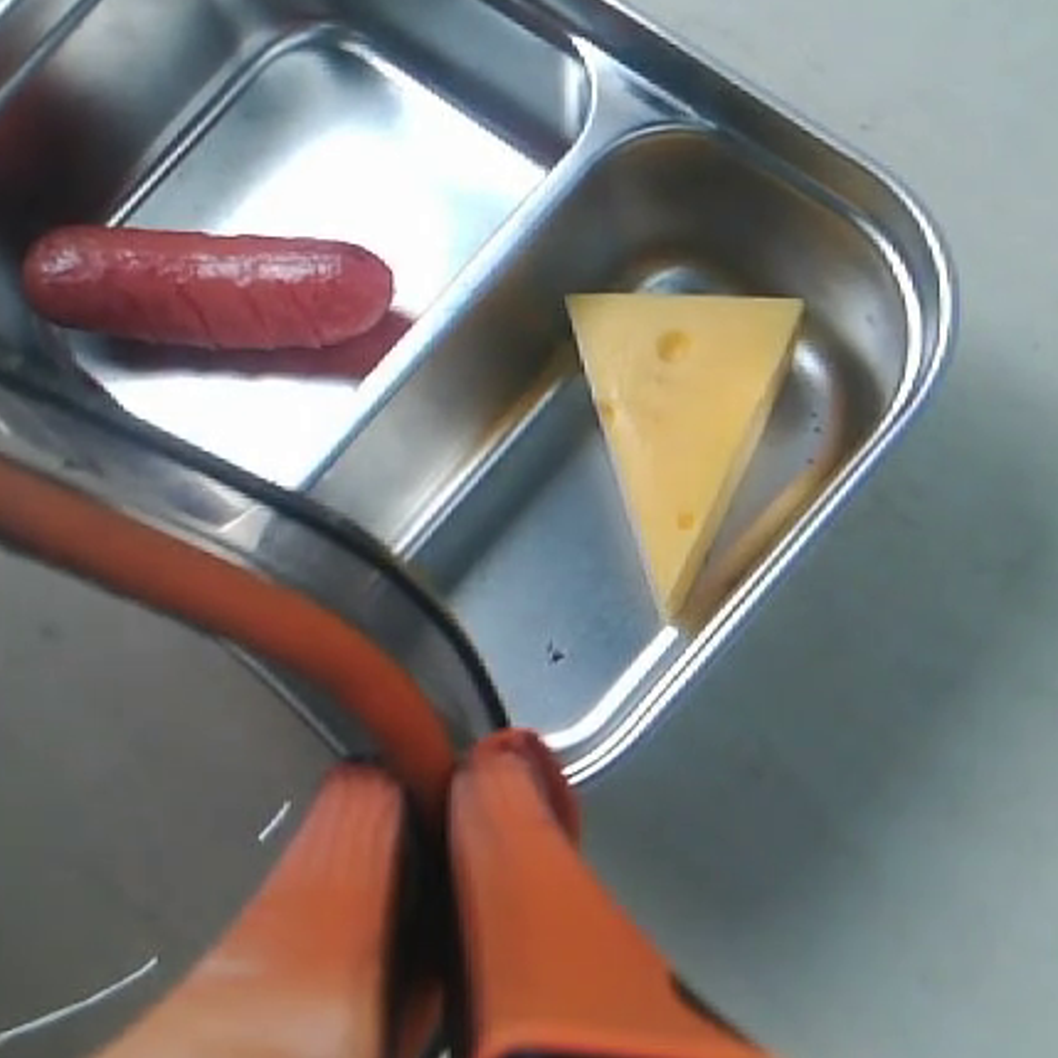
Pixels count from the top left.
A horizontal scan of the image sees the cheese before the sausage. At which edge, left or right, does the scan finish? Return JSON.
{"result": "left"}
To tow the sausage toward the nearer side edge of the picture, do you pull it left? Return JSON.
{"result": "yes"}
